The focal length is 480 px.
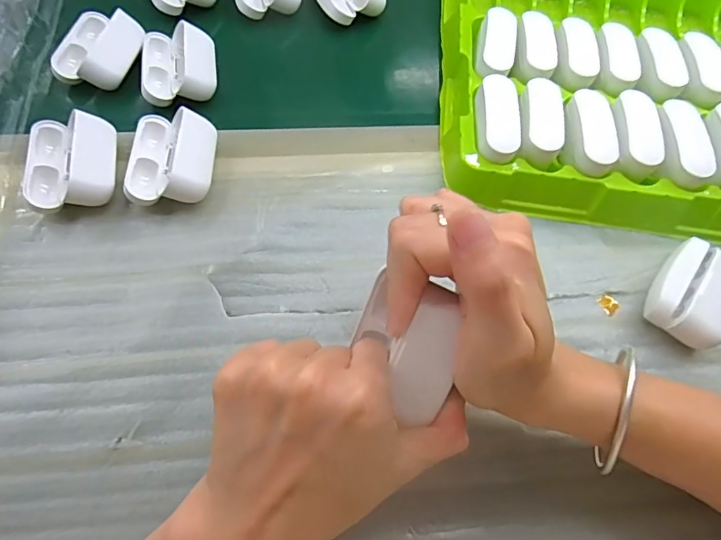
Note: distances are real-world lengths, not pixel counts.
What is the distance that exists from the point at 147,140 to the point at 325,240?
136 mm

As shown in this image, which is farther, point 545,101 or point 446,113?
point 446,113

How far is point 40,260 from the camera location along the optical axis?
0.925 ft

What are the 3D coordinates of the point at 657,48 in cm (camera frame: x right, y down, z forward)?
(21.9, -16.4, 35.2)

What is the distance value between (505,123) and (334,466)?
23.0 centimetres

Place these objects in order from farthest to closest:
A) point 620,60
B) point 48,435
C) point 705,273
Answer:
point 620,60 > point 705,273 > point 48,435

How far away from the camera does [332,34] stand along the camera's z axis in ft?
1.280

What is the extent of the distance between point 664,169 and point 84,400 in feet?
1.217

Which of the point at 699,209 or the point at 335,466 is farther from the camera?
the point at 699,209

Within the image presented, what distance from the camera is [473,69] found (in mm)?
338

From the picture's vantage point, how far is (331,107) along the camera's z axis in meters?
0.363

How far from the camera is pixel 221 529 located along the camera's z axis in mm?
179

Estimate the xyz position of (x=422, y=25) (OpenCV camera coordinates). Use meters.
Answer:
(0.053, -0.210, 0.399)

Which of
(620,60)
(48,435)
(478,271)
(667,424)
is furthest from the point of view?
(620,60)

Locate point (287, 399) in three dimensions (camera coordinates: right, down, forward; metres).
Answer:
(-0.026, 0.045, 0.171)

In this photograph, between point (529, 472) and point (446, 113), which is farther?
point (446, 113)

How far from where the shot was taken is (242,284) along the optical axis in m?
0.283

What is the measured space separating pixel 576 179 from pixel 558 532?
198mm

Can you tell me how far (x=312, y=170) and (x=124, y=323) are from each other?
151 millimetres

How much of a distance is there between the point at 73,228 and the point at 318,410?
22.3 cm

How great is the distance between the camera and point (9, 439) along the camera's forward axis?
242 mm

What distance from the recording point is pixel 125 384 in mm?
254

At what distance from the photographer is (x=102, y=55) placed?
330 mm
